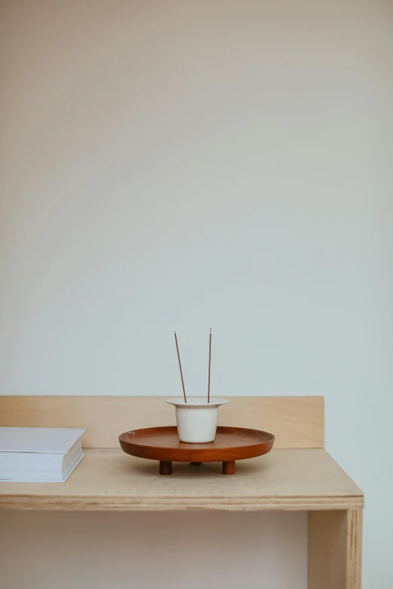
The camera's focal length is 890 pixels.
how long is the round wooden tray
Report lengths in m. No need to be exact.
0.2 m

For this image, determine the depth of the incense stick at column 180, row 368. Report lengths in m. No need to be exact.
1.4 m

